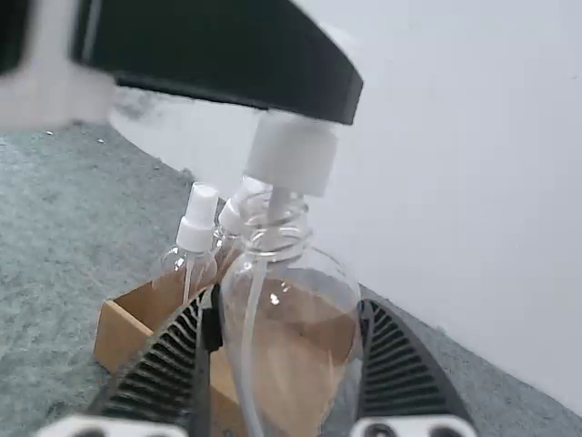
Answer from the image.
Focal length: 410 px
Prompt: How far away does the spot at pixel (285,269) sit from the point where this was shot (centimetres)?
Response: 10.9 centimetres.

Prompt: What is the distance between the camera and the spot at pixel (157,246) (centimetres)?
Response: 44.4 centimetres.

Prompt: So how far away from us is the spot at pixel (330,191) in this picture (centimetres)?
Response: 52.1 centimetres.

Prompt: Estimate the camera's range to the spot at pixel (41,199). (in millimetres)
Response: 448 millimetres.

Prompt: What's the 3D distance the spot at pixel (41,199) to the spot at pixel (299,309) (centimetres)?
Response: 44.2 centimetres.

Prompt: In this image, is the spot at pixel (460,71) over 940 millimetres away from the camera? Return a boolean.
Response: False

